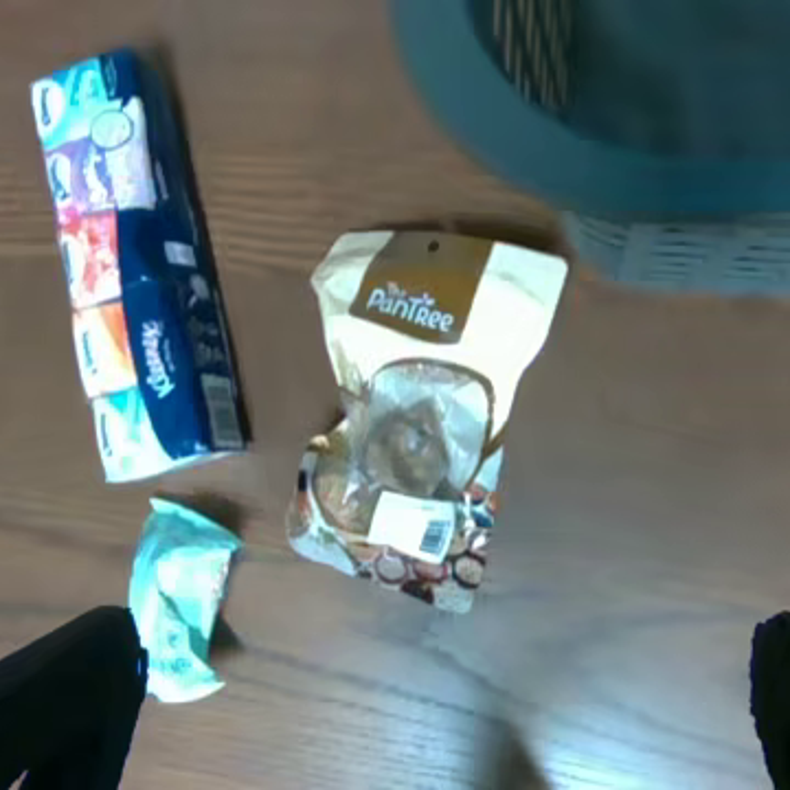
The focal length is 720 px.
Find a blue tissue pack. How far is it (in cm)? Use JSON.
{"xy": [154, 352], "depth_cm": 42.0}
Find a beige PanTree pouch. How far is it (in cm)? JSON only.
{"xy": [435, 299], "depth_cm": 40.6}
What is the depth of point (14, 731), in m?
0.069
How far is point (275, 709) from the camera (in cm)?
45.5
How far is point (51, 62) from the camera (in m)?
0.517
